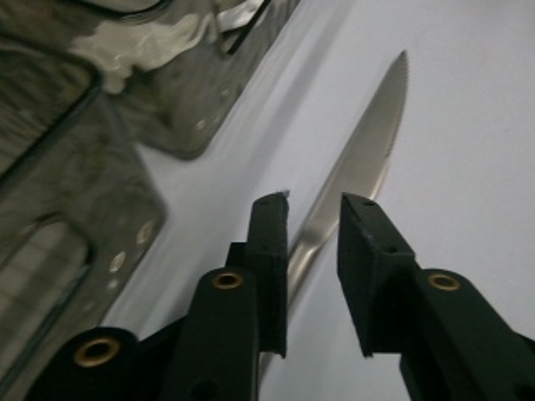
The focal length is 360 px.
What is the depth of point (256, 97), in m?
0.191
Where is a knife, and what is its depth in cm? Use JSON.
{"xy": [355, 177], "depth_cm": 17.0}
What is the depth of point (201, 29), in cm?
13.0
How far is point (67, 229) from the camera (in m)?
0.102
